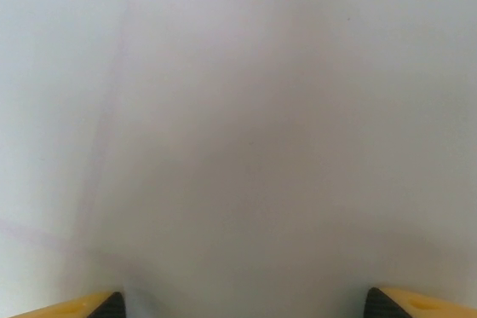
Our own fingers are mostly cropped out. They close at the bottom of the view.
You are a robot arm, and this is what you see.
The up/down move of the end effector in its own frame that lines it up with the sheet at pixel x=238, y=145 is 4.3 cm up.
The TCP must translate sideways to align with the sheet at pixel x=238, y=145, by 0.2 cm left.
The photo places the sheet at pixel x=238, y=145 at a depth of 8.4 cm.
